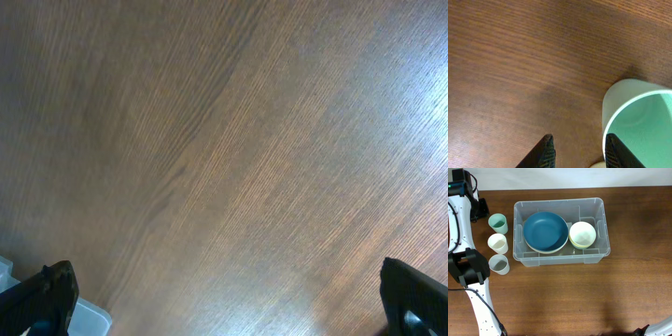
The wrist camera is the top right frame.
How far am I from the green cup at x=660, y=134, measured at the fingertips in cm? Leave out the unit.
11.1
